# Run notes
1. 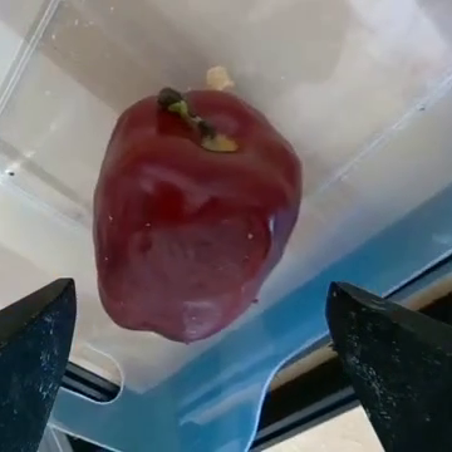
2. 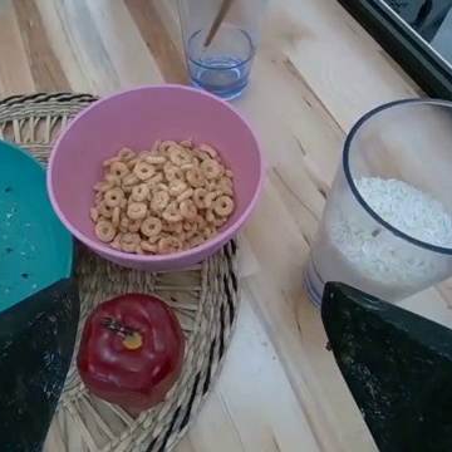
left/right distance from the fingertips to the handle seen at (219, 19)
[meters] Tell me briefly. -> Roughly 0.032 metres to the right.
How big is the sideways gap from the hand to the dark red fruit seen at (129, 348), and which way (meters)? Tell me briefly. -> Best guess: 0.032 metres to the left.
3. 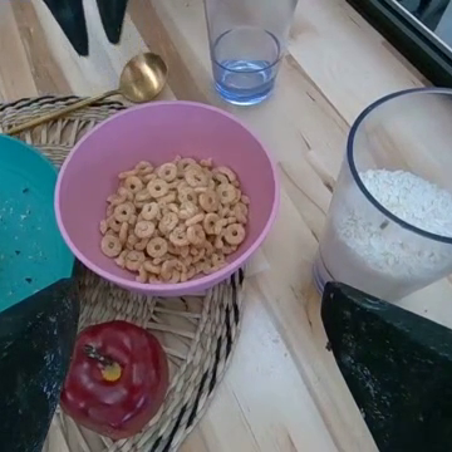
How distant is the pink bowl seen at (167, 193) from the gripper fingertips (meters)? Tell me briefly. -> Distance is 0.215 metres.
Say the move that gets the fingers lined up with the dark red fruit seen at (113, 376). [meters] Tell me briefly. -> About 0.041 metres to the left and 0.102 metres down.
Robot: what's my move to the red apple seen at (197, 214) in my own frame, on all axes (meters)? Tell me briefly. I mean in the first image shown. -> 0.003 metres to the left, 0.022 metres up and 0.003 metres forward in the gripper frame.
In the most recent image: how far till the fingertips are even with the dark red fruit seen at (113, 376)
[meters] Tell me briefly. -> The dark red fruit seen at (113, 376): 0.088 metres.
